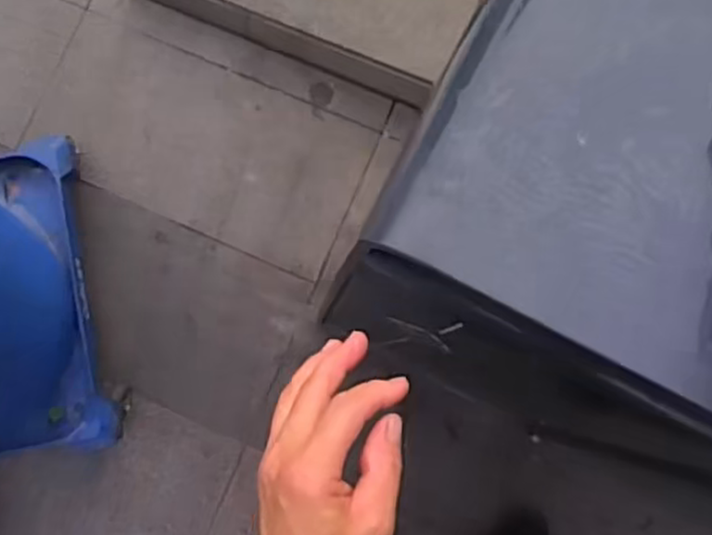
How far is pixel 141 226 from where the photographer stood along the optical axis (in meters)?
1.33

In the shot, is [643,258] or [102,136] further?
[102,136]

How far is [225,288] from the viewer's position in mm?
1274

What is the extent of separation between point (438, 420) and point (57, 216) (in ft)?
2.28

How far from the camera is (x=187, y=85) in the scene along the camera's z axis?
50.49 inches

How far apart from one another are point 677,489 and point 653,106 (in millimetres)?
1028

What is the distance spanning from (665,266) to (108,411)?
885 mm

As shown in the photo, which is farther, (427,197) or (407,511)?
(407,511)

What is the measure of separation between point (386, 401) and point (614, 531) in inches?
41.28

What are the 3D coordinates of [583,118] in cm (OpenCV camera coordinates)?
(12.0, -8.2, 41.1)

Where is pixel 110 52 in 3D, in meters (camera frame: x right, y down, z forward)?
(-0.451, -0.396, 1.279)

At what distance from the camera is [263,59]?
4.219 feet

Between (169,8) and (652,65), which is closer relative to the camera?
(652,65)

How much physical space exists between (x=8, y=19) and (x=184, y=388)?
0.74 meters

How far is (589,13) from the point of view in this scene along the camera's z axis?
424 millimetres

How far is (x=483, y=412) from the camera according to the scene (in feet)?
4.07

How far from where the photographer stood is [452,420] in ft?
4.03

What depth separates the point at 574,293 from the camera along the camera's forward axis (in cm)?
41.1

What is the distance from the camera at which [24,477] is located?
1.16m

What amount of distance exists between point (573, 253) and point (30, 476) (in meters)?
1.06

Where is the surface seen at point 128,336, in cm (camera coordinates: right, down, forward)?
(-40.7, 12.0, 126.2)
